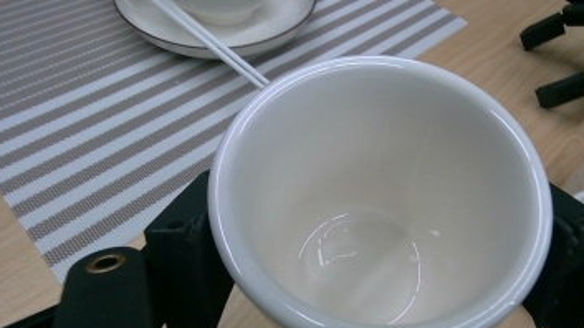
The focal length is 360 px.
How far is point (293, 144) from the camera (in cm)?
10.1
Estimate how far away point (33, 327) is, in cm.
6.5
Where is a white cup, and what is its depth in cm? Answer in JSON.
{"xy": [378, 199], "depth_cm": 12.9}
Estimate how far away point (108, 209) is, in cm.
23.8
